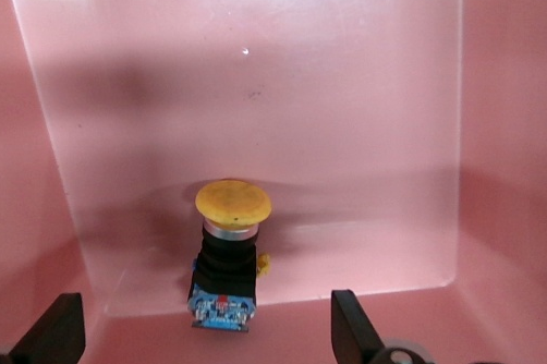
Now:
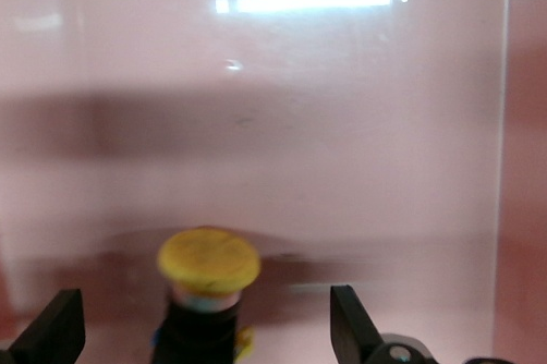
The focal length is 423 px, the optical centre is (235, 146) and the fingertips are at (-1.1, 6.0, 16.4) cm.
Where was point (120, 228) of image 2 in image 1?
[161, 182]
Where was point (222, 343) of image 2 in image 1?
[247, 265]
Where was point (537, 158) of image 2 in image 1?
[484, 99]
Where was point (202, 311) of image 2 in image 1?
[229, 240]
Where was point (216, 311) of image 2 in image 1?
[241, 239]
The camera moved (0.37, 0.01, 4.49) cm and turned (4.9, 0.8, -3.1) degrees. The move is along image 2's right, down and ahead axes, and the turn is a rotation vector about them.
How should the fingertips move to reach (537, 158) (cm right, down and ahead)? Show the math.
In image 1: (484, 99)
Lens distortion: small
Without the rotation = (484, 99) rotated by (-4.9, -0.8, 3.1) degrees = (476, 149)
Shift in x = 476 - 537 = -61 px
Pixels from centre = 476 - 235 = 241 px
Depth = (focal length × move right - pixels from centre × move ahead) / shift = (423 × 0.37 - 241 × 4.49) / (-61) = (156.51 - 1082.09) / (-61) = -925.58 / (-61) = 15.2 cm
Right of the camera = (x - centre x) × depth / focal length = (537 - 235) × 15.2 / 423 = 10.9 cm
Down from the camera = (y - centre y) × depth / focal length = (158 - 146) × 15.2 / 423 = 0.4 cm
From the fingertips = (right, down, depth) - fingertips = (10.9, 0.4, 15.2) - (-1.1, 6.0, 16.4) = (12.0, -5.6, -1.2) cm
Between the fingers? no
